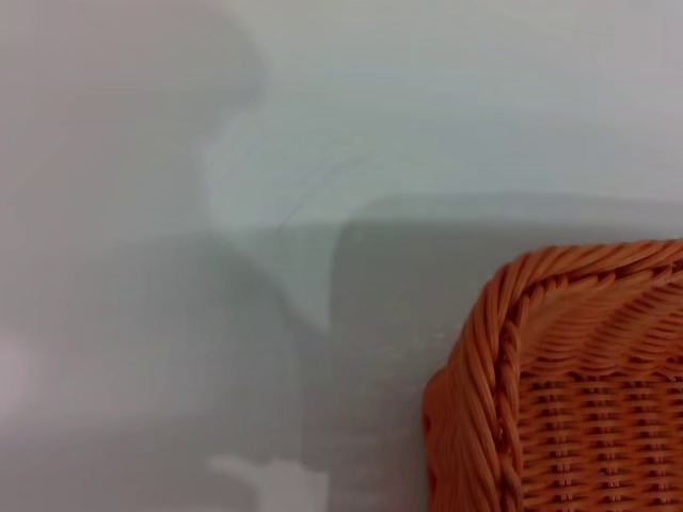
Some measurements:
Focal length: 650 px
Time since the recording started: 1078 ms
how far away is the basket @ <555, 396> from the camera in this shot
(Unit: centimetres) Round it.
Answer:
approx. 26cm
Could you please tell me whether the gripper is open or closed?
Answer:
I can't tell, because no gripper fingers are visible in the photo.
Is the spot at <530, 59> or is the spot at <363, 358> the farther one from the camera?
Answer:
the spot at <530, 59>
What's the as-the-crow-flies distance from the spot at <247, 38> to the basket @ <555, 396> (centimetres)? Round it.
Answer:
approx. 20cm
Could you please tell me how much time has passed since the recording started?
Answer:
1078 ms
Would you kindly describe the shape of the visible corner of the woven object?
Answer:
Rounded
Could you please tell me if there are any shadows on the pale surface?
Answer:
Yes, there are shadows on the pale surface.
